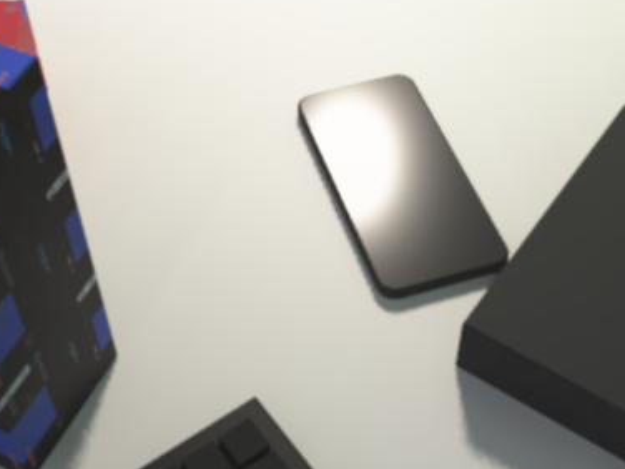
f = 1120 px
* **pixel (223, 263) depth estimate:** 557 mm
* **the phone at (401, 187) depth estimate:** 576 mm
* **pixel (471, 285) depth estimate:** 548 mm
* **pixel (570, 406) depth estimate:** 486 mm
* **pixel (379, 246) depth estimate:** 552 mm
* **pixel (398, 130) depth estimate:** 601 mm
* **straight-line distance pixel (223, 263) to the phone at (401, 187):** 100 mm
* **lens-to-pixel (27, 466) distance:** 475 mm
